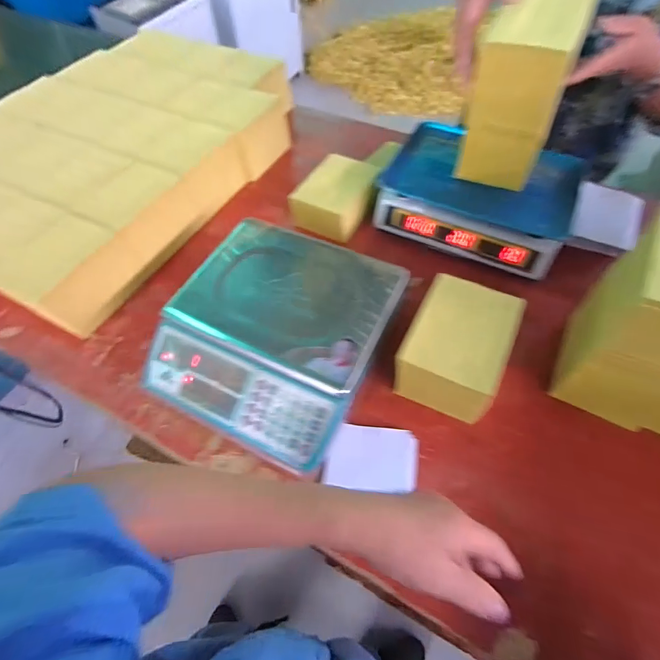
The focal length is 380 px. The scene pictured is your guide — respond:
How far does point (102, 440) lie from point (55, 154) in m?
1.080

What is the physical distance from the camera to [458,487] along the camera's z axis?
0.482 metres

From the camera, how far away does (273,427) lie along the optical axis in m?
0.505

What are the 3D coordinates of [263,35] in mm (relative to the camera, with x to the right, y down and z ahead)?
(-397, -1757, 2269)

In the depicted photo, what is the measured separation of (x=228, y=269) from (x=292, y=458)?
286 millimetres

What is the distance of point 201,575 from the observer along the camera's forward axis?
1.111m

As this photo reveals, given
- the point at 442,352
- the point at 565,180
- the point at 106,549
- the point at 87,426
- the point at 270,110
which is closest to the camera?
the point at 106,549

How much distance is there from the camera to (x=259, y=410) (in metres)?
0.511

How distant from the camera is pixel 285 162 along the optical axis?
894 mm

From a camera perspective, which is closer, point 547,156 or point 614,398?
point 614,398

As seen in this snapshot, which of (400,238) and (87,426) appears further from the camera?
(87,426)

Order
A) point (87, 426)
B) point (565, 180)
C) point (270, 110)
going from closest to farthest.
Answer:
point (565, 180) < point (270, 110) < point (87, 426)

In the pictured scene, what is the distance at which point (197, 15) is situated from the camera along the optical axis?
1.931 m

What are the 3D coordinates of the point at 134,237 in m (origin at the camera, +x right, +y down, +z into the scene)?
(-0.336, -0.160, 0.655)

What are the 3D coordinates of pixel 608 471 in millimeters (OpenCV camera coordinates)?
(367, 186, 501)

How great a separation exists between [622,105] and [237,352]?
0.888 meters

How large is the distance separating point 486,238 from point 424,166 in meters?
0.180

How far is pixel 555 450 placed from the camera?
1.694 ft

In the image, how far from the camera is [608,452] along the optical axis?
1.667ft

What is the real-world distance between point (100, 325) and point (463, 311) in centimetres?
59.1

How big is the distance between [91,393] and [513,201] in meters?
0.777

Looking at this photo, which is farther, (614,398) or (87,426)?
(87,426)

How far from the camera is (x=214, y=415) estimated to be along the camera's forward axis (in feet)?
1.731
